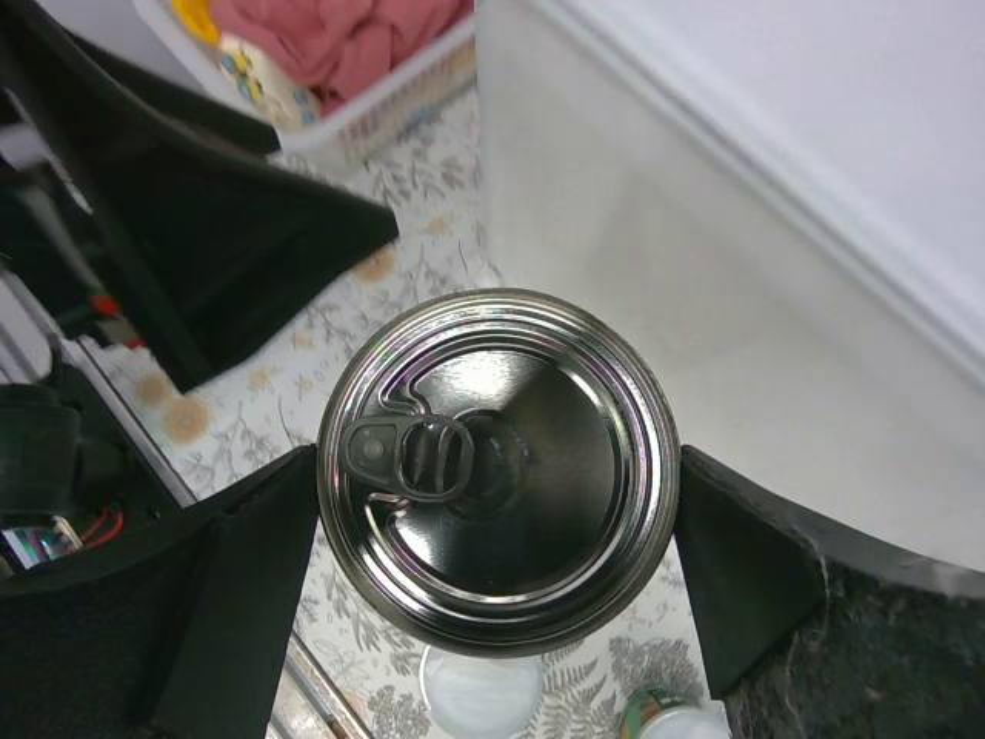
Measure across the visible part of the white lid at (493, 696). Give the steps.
Real size ~ 7.1 cm
Edge pixels: (422, 690), (538, 701)
Apparent size = sqrt((538 - 422)**2 + (701 - 690)**2) = 117 px
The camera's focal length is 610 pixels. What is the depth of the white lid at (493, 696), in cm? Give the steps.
Distance from the camera = focal length * real size / apparent size = 610 * 7.1 / 117 = 37.0 cm
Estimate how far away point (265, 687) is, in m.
0.108
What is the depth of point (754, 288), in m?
0.242
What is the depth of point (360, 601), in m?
0.458
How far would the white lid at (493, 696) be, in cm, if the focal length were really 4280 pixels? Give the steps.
Distance from the camera = focal length * real size / apparent size = 4280 * 7.1 / 117 = 259.7 cm
